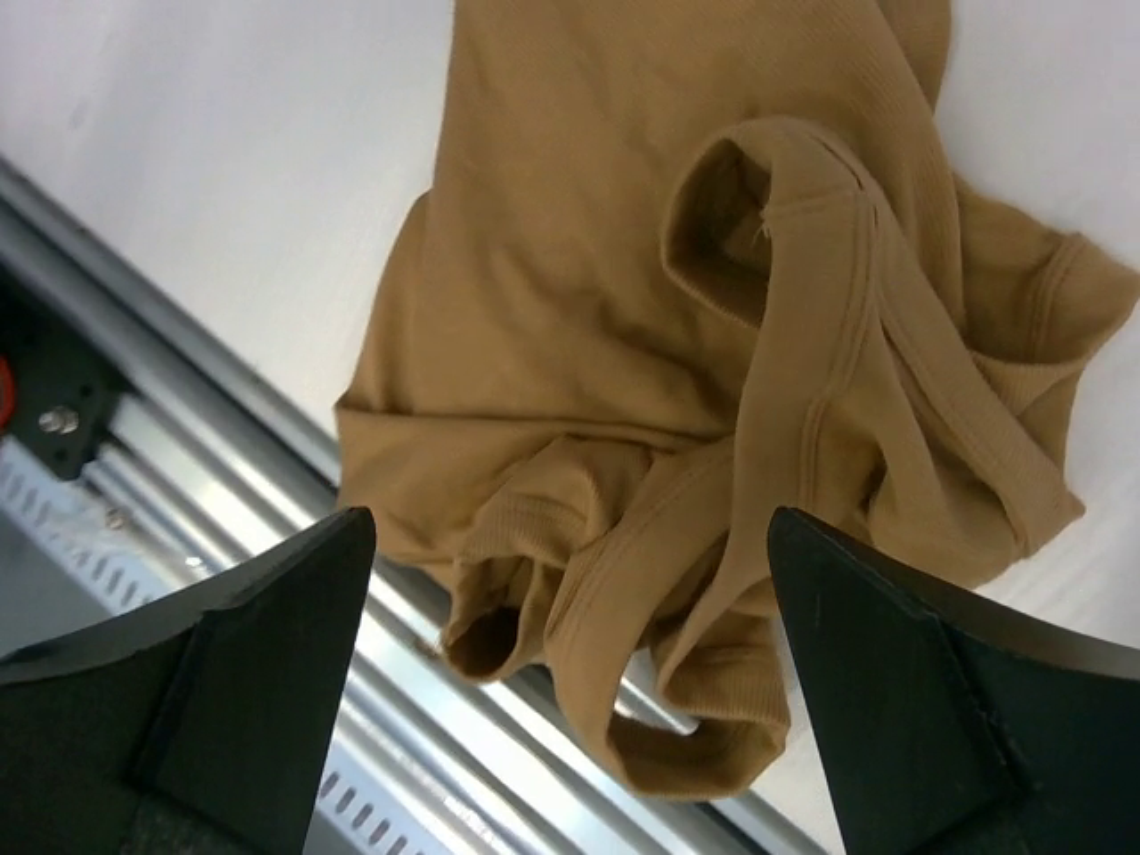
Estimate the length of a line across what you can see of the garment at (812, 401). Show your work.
True size ≈ 22.9 cm
Endpoints: (384, 276), (1061, 474)
Apparent size = √((1061 - 384)² + (474 - 276)²) = 705 px
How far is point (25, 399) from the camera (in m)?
0.34
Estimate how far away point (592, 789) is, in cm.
29.2
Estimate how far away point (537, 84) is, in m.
0.23
